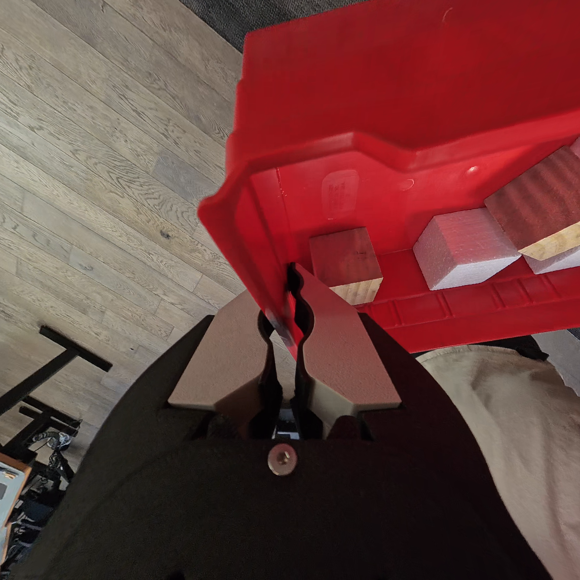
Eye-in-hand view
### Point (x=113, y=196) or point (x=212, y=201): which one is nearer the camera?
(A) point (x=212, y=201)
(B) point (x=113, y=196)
A

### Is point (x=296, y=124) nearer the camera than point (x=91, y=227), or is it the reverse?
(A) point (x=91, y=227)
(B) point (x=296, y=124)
B

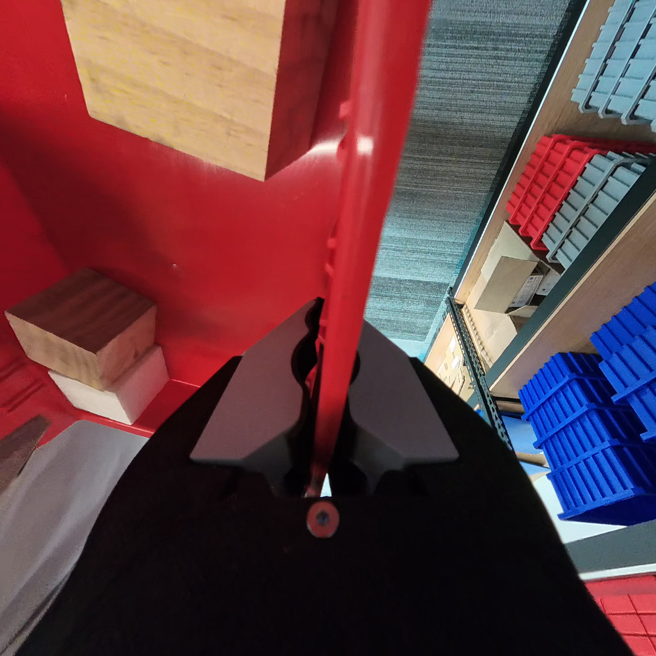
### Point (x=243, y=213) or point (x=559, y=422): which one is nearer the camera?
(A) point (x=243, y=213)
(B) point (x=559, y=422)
A

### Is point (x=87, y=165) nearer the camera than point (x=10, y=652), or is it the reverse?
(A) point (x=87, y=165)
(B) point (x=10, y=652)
A

